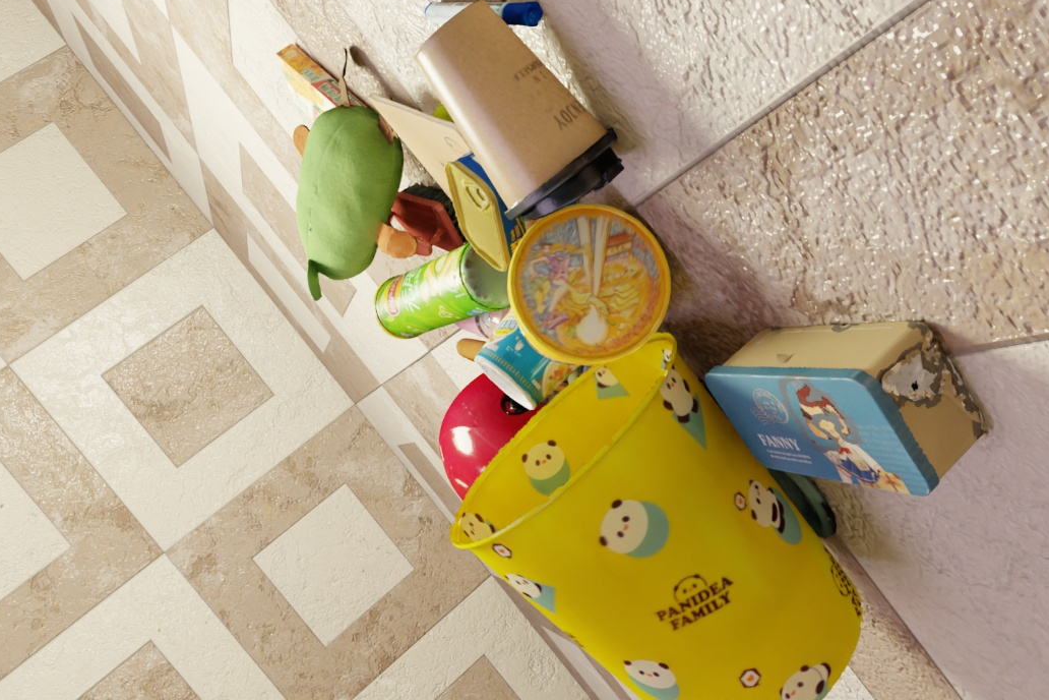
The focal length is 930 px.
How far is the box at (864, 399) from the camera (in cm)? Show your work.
Edge pixels: (721, 407), (982, 407)
Actual span parallel to the image plane ~ 16.3 cm
Span in pixels = 982 - 721 = 261 px
Distance = focal length * actual span / span in pixels = 930 * 16.3 / 261 = 58.1 cm
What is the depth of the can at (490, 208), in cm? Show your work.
Edge pixels: (445, 165), (519, 240)
Actual span parallel to the image plane ~ 8.2 cm
Span in pixels = sqrt((519 - 445)**2 + (240 - 165)**2) = 105 px
Distance = focal length * actual span / span in pixels = 930 * 8.2 / 105 = 72.6 cm
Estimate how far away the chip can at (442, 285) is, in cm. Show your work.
Edge pixels: (375, 313), (506, 272)
Actual span parallel to the image plane ~ 13.8 cm
Span in pixels = sqrt((506 - 375)**2 + (313 - 272)**2) = 137 px
Distance = focal length * actual span / span in pixels = 930 * 13.8 / 137 = 93.7 cm
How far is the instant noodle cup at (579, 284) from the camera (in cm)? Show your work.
Edge pixels: (507, 285), (671, 284)
Actual span parallel to the image plane ~ 12.8 cm
Span in pixels = sqrt((671 - 507)**2 + (285 - 284)**2) = 164 px
Distance = focal length * actual span / span in pixels = 930 * 12.8 / 164 = 72.6 cm
